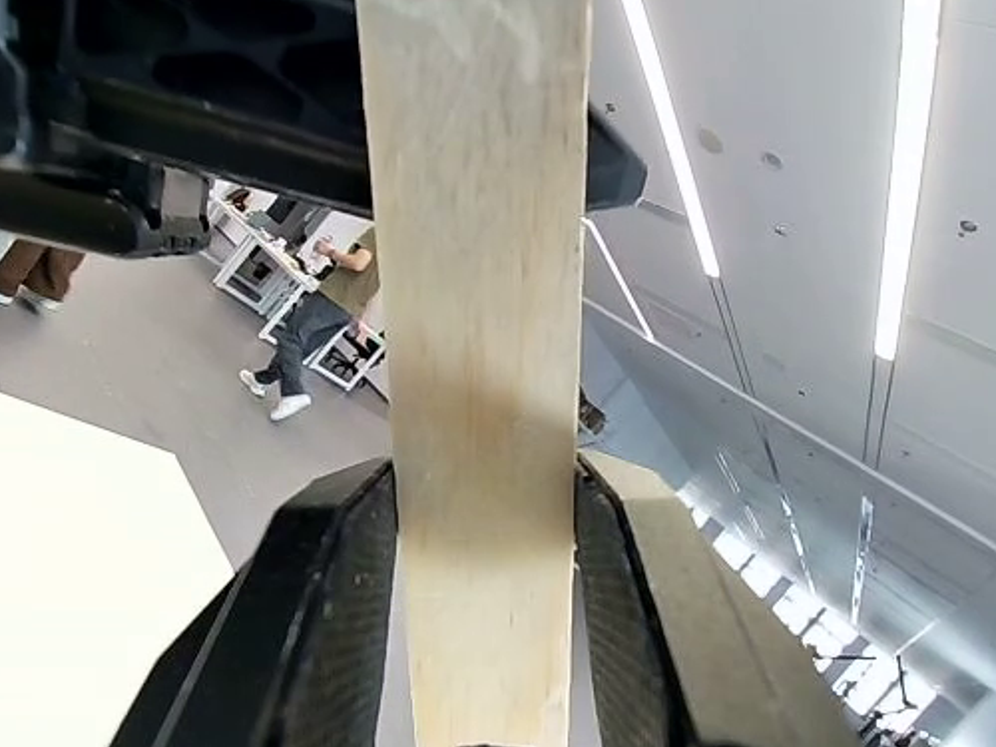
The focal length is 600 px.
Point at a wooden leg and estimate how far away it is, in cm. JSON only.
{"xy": [471, 18], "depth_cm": 7.8}
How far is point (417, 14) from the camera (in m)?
0.08
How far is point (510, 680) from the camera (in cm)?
11.0
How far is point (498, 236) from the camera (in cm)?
8.6
